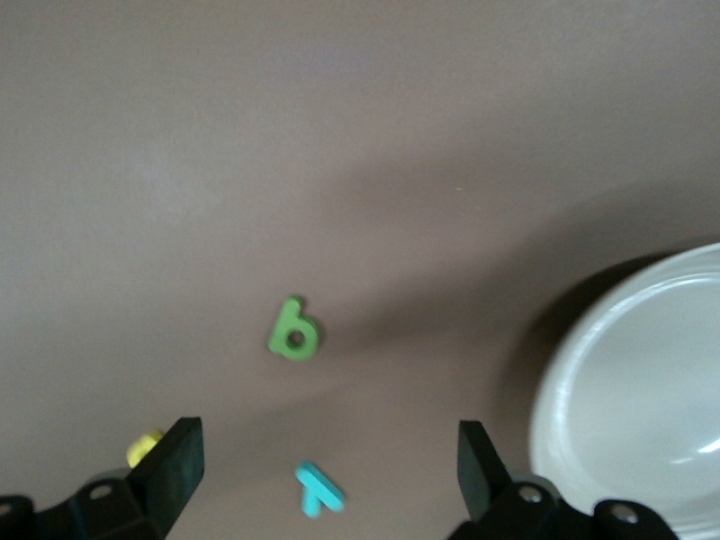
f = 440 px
Relative to the TCP, is the beige plate at pixel <641, 417> off to the right? (Y/N) -> Y
Determine the axial distance between the fingertips and the beige plate at pixel <641, 417>. -> 2.9 in.
